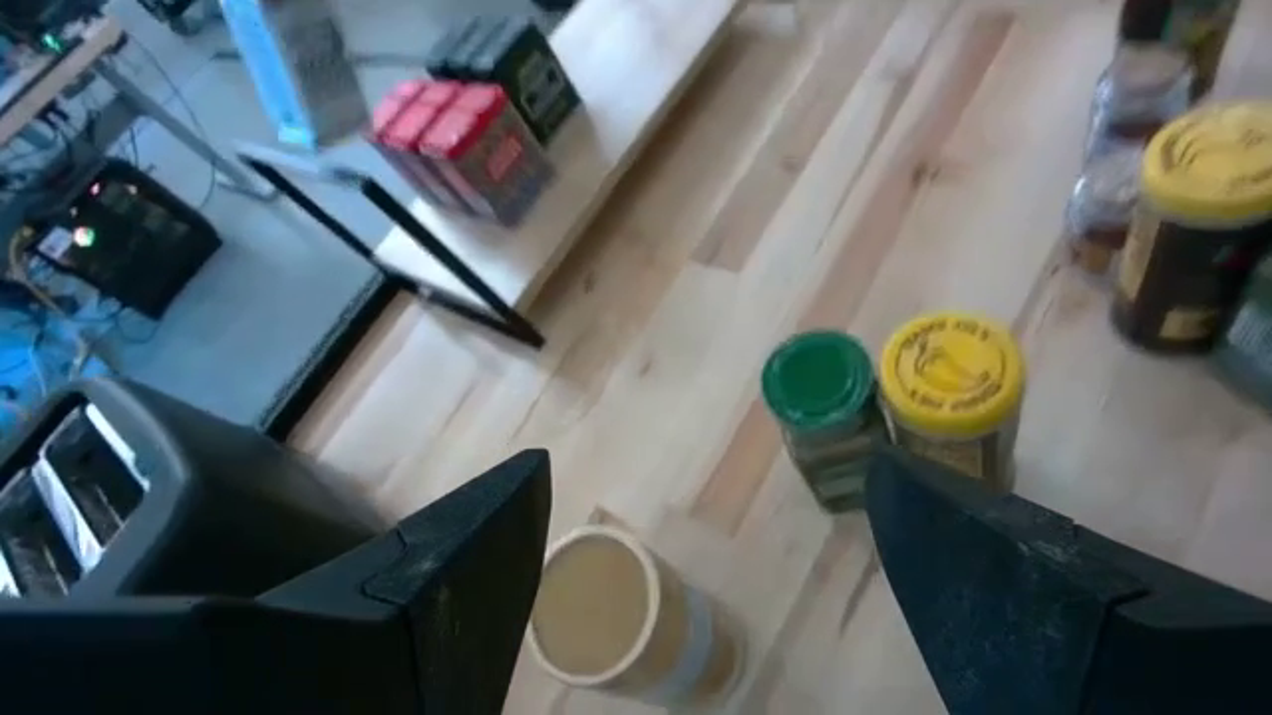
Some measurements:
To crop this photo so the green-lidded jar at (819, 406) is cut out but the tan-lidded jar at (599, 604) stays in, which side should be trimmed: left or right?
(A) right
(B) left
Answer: A
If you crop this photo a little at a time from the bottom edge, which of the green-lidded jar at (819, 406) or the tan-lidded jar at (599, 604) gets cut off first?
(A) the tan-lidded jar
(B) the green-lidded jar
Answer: A
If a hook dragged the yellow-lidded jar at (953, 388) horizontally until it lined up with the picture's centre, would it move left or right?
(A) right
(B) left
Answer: B
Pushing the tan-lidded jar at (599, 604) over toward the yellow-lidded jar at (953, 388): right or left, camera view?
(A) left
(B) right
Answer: B
